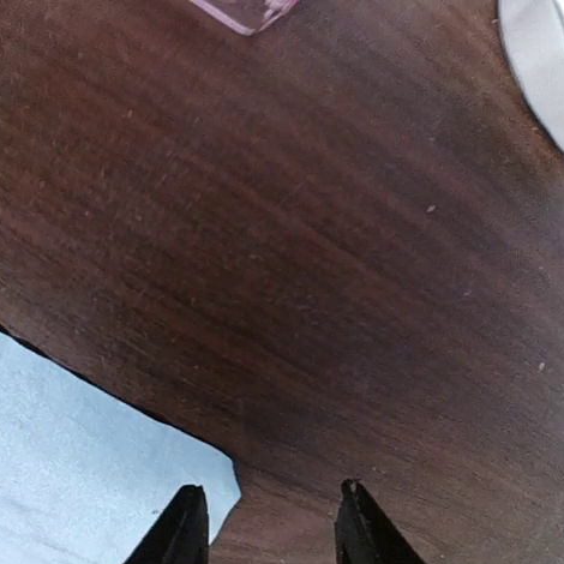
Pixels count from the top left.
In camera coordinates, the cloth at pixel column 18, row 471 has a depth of 10.2 centimetres.
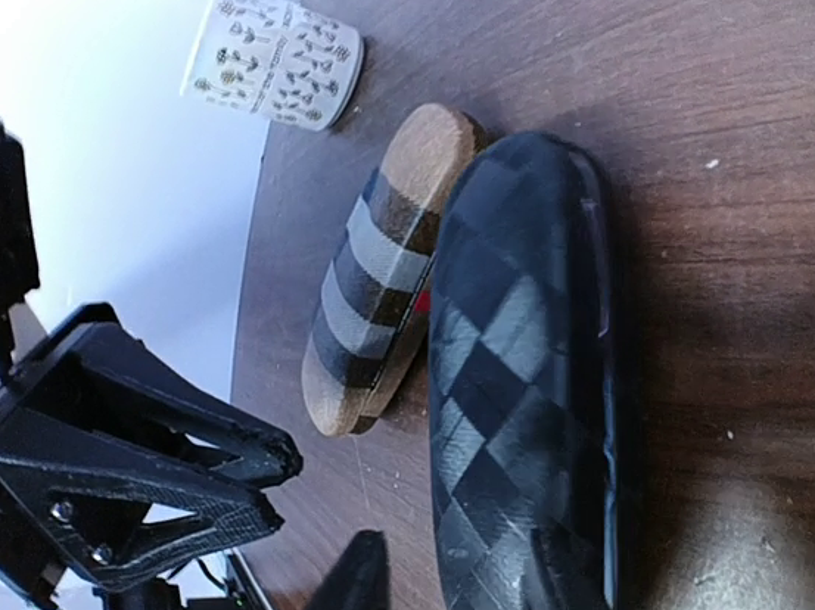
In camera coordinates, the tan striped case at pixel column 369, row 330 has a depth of 19.4 centimetres.
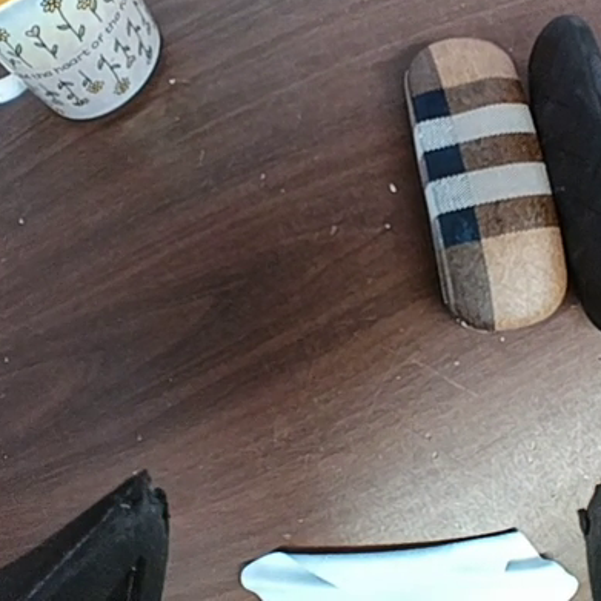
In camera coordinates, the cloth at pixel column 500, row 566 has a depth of 23.1 centimetres.
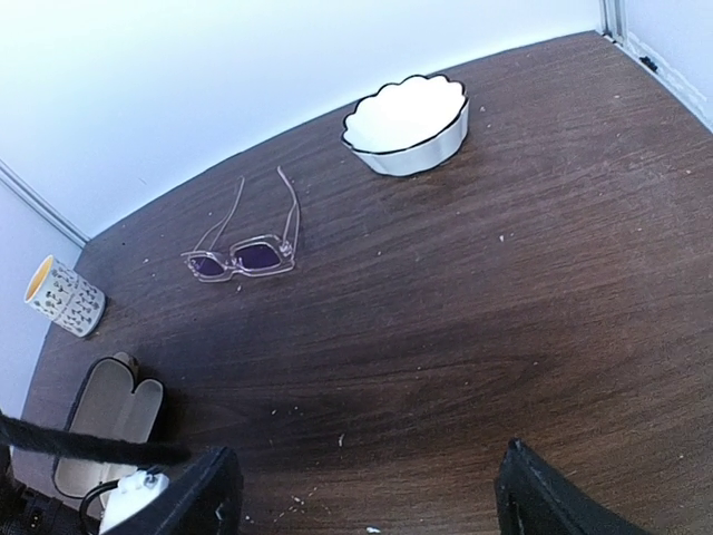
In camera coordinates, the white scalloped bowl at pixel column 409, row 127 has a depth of 40.8 centimetres.
